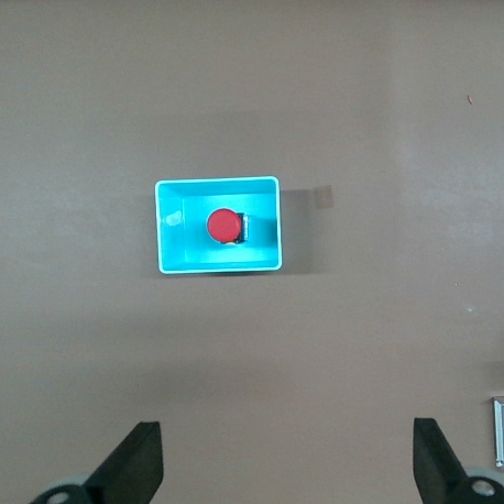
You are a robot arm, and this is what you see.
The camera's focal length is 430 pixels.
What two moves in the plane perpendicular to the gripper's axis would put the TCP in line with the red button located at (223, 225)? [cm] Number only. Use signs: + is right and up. -9.6, 8.4
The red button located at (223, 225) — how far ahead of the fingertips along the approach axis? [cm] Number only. 32.8
